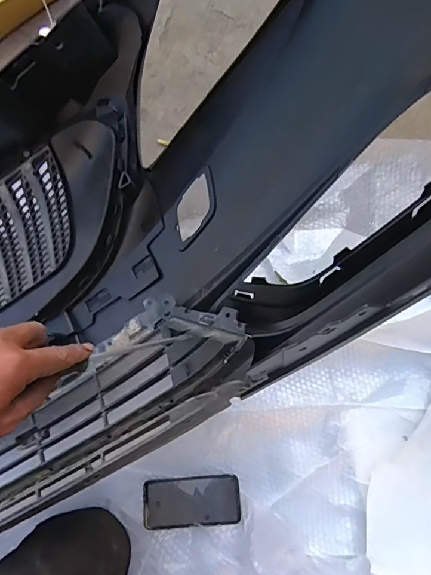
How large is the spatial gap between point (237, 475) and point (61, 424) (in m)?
0.31

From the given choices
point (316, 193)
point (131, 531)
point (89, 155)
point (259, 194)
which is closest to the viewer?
point (316, 193)

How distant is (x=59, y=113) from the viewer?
2.134ft

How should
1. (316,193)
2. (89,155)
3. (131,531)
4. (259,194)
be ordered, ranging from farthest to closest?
(131,531), (89,155), (259,194), (316,193)

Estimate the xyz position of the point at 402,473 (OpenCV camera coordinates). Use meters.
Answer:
(0.317, 0.315, 0.726)

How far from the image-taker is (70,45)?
0.57 meters

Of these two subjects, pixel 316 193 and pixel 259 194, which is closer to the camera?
pixel 316 193

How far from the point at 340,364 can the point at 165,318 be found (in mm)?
365

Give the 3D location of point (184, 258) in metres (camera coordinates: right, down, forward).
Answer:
(-0.046, -0.044, 0.648)

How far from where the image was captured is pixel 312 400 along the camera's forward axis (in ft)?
2.49

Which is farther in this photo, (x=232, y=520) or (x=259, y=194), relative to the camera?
(x=232, y=520)

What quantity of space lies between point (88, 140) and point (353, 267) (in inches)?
16.99

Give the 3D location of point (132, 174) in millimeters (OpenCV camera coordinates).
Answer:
(-124, -169, 644)

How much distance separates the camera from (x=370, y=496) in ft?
2.32

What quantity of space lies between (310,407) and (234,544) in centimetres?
25.3

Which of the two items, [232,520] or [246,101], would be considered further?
[232,520]

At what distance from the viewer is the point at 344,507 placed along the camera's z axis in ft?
2.42

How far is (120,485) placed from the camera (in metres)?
0.74

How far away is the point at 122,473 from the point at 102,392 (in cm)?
19.2

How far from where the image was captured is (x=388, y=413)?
75.0 cm

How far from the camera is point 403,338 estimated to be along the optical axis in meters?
0.74

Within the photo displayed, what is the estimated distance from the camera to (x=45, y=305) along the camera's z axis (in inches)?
27.57

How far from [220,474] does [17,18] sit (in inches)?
39.90
